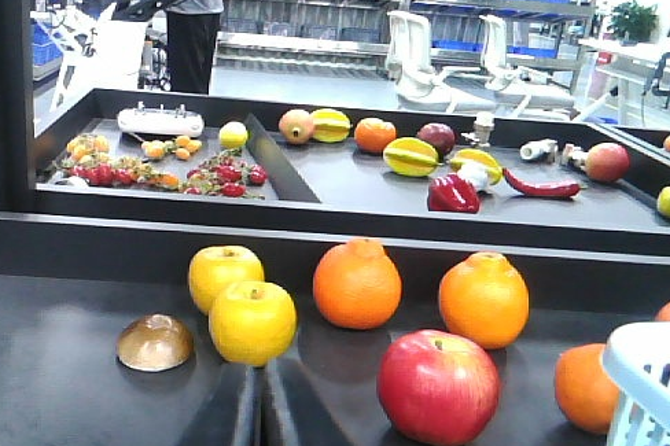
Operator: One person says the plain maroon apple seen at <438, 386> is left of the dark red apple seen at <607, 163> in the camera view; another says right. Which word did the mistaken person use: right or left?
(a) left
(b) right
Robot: (b) right
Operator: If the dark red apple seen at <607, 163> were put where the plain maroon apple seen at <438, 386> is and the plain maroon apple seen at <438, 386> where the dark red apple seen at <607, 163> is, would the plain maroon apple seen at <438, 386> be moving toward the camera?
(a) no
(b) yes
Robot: (a) no
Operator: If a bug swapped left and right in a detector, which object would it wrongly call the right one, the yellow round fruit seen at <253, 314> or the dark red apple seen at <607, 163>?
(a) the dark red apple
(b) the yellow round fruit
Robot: (b) the yellow round fruit
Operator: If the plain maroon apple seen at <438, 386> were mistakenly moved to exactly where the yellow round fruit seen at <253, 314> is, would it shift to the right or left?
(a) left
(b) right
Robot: (a) left
